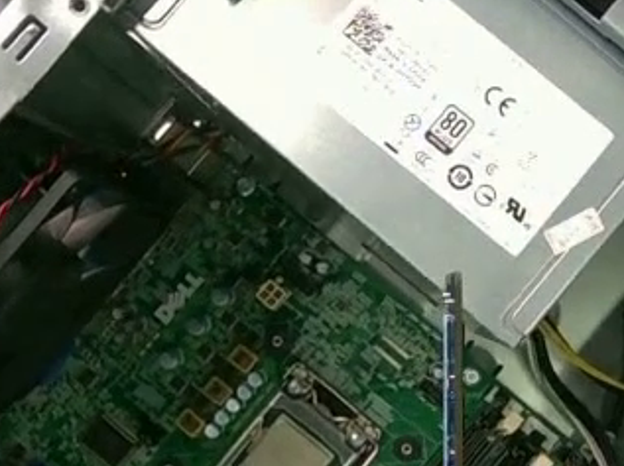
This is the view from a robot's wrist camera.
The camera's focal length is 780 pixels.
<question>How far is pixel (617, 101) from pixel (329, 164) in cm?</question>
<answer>7.9</answer>
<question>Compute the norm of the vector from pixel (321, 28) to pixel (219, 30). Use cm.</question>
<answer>2.8</answer>
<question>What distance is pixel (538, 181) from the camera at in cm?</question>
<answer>20.4</answer>
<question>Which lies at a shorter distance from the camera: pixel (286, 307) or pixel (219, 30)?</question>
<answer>pixel (219, 30)</answer>
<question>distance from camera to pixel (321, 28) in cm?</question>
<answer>21.6</answer>
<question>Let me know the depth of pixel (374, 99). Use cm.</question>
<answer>21.2</answer>
